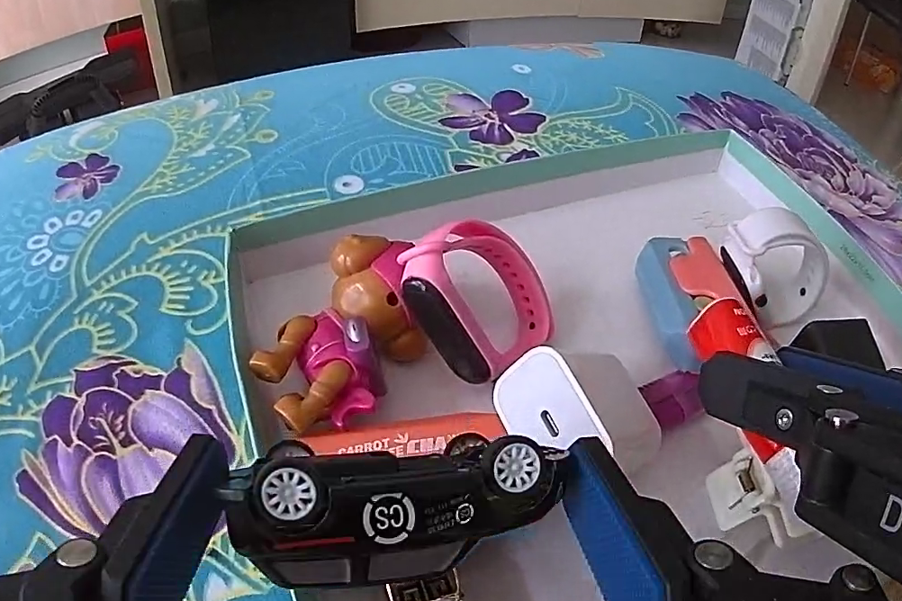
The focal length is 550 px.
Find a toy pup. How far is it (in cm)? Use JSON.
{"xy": [336, 347], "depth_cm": 17.7}
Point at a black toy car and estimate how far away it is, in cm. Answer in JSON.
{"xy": [376, 517], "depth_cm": 9.4}
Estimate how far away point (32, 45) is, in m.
1.05
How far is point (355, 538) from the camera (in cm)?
9.3
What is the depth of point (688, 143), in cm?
27.3
